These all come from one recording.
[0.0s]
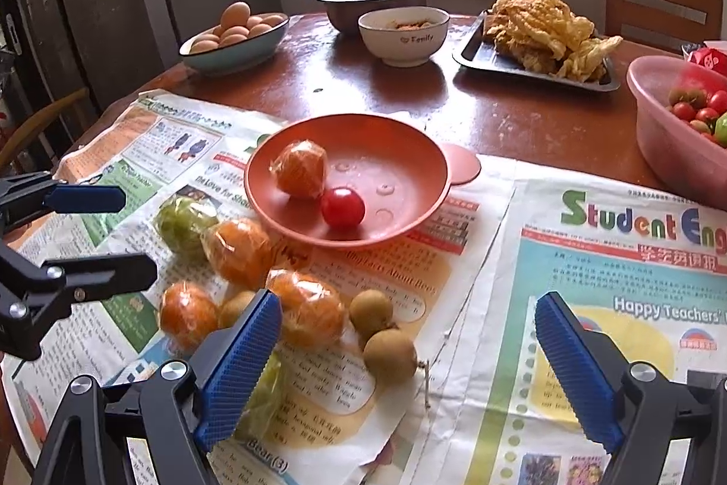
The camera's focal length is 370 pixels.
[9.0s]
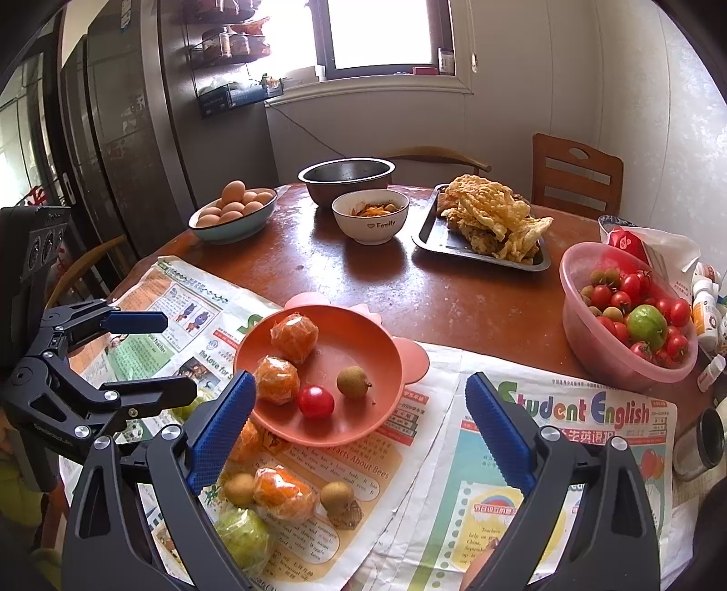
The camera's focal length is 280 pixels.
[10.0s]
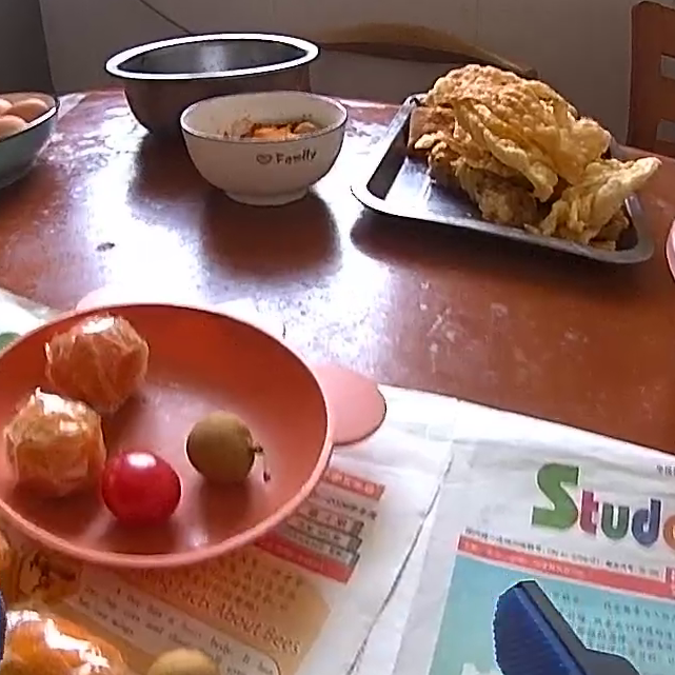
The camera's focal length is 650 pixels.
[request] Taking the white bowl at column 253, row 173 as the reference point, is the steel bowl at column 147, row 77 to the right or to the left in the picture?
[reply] left
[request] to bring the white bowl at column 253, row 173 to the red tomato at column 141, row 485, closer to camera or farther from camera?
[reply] closer
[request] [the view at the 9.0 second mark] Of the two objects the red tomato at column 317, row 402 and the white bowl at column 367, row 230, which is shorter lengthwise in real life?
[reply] red tomato
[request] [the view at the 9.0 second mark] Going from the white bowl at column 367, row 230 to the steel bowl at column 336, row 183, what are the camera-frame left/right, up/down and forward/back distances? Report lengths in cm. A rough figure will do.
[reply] left: 5 / up: 10 / forward: 7
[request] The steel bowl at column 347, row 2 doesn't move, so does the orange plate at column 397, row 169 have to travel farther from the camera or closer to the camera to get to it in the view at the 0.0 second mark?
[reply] farther
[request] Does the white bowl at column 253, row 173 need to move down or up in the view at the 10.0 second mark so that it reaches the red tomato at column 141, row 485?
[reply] down
